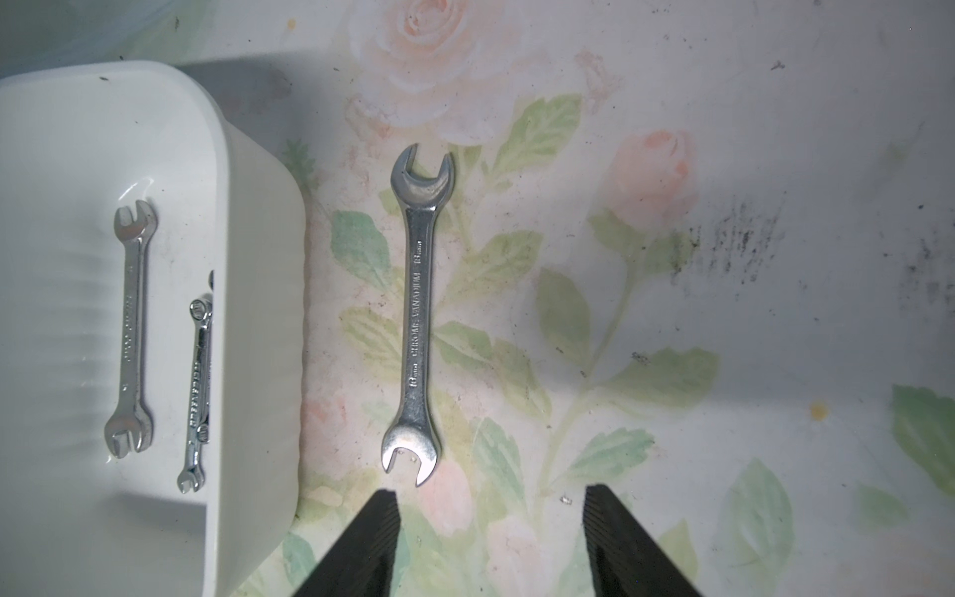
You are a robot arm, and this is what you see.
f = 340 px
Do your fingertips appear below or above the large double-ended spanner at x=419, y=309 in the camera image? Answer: below
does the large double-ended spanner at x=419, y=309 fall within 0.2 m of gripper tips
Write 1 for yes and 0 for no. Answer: 1
